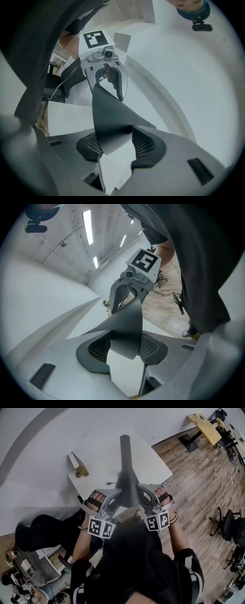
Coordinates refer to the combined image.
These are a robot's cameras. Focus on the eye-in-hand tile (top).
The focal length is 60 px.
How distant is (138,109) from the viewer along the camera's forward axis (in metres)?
0.598

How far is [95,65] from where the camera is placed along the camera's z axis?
5.00 inches

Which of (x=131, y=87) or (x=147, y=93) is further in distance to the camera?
(x=131, y=87)

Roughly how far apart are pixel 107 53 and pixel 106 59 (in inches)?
0.69

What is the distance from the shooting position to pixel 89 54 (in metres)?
0.111

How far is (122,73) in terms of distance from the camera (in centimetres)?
14.6

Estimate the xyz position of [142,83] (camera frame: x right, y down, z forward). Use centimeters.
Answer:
(23.6, -15.0, 64.7)

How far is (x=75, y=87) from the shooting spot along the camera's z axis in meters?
0.736

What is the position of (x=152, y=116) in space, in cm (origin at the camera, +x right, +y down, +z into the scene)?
(30.7, 20.0, 53.4)

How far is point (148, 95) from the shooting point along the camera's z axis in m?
0.594

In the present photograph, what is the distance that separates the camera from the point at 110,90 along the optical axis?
0.784m

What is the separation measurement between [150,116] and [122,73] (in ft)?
1.815

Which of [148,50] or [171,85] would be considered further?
[148,50]

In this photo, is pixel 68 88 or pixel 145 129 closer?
pixel 145 129

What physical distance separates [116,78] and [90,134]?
14.9 centimetres

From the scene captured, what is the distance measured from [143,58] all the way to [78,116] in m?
0.850
